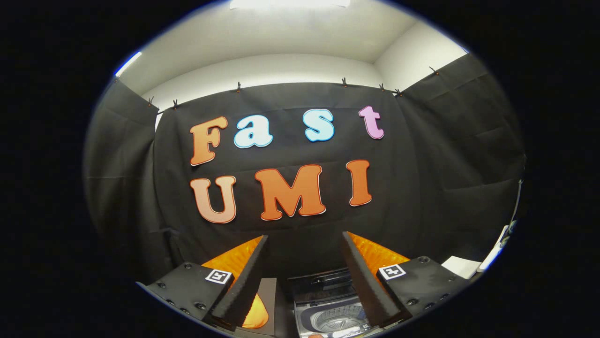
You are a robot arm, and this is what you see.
Compute the norm of the vector from the plain white wall located at (281,68) to the black cloth located at (422,188).
177.5 cm
Compute the norm of the vector from the spot at (375,92) to the spot at (327,125).
74.5 cm
Compute the norm of the vector from the spot at (376,93) to the spot at (251,164).
131.6 cm
Compute the norm of the vector from the spot at (283,187) to the spot at (369,146).
66.6 cm
Depth estimate for the spot at (228,153), please.
81.9 cm
The plain white wall located at (281,68) — depth?
110.4 cm
Between the black cloth located at (422,188) and the spot at (375,92), which is nearer the lens?
the black cloth located at (422,188)
